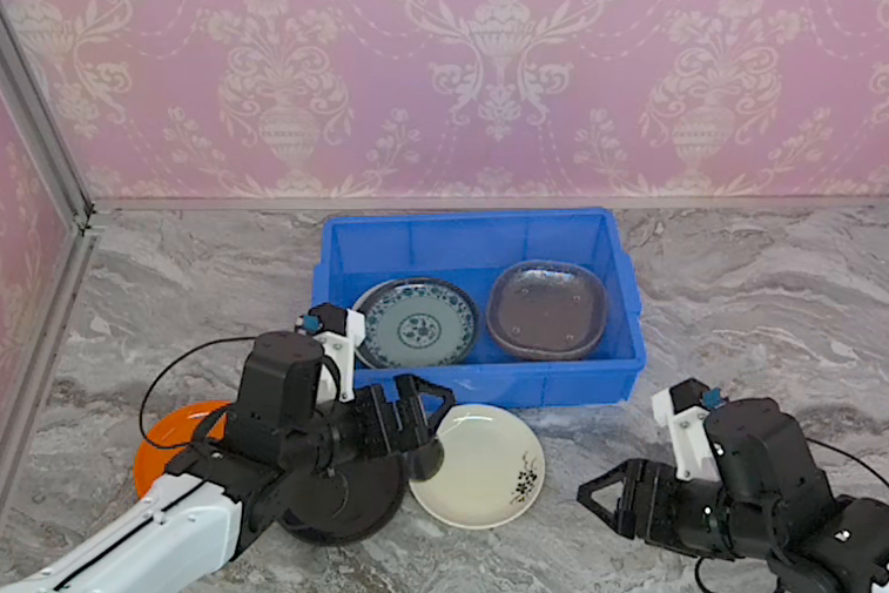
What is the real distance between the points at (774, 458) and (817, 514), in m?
0.062
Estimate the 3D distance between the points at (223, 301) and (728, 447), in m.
0.706
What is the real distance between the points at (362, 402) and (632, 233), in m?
0.574
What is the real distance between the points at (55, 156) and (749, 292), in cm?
94.5
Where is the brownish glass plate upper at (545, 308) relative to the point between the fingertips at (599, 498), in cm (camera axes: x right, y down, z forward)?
-2.0, -17.2, 27.9
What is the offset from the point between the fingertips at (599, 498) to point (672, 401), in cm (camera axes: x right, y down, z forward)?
5.9, -9.6, -3.6
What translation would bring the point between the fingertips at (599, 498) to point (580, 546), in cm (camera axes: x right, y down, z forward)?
-0.3, 7.4, 9.6
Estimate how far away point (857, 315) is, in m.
1.115
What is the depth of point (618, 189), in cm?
126.4
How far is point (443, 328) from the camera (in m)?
1.078
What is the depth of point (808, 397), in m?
1.036
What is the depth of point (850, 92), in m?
1.125
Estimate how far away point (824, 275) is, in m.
1.156
